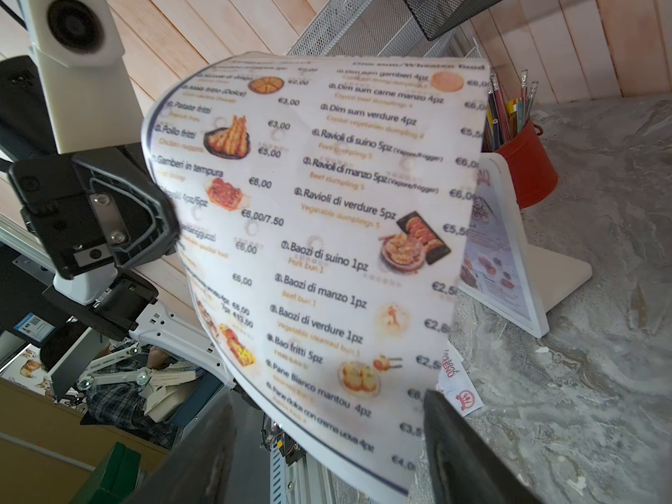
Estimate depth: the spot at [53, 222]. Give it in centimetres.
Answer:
It's 14.8 centimetres away.
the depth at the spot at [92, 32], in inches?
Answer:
Depth: 5.3 inches.
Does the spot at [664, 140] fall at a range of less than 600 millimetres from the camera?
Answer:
Yes
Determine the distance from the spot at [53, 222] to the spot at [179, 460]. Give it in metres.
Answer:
Just about 0.153 metres.
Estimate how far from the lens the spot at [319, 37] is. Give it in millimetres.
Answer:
Estimated at 564 millimetres.
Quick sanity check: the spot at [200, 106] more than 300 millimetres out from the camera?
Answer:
No
